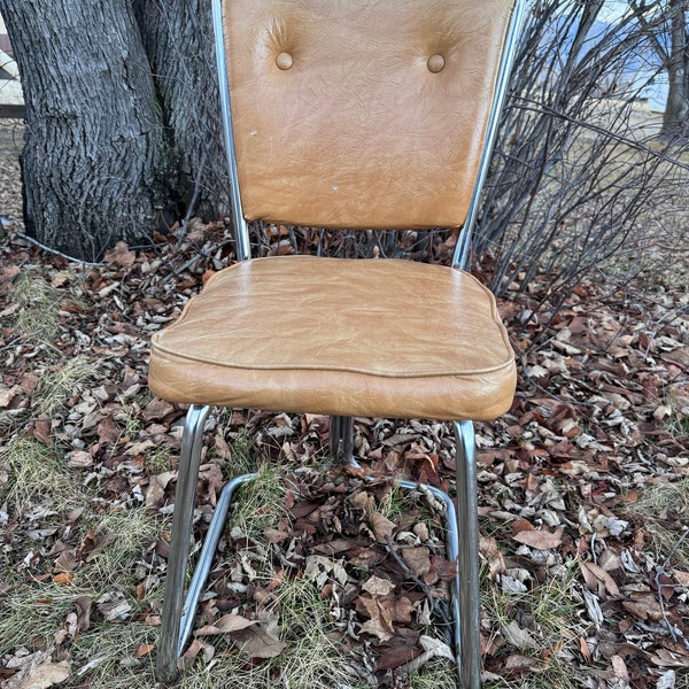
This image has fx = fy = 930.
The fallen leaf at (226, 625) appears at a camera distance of 129 centimetres.
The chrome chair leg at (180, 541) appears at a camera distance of 114 centimetres.
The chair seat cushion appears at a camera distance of 107 centimetres.
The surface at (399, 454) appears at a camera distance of 164 centimetres.
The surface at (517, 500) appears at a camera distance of 153 centimetres.
